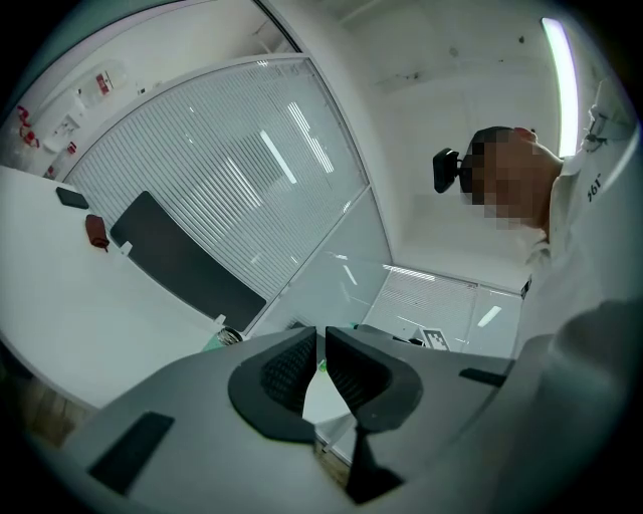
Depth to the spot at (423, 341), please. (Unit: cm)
Somewhere near 20.3 centimetres.
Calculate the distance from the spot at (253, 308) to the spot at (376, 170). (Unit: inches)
Straight line: 64.1 inches.
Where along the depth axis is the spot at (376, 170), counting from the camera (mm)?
Around 1392 millimetres.
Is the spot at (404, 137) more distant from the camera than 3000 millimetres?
no
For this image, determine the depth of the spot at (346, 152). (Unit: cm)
Around 112.4 centimetres.
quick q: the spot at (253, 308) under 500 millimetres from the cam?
no
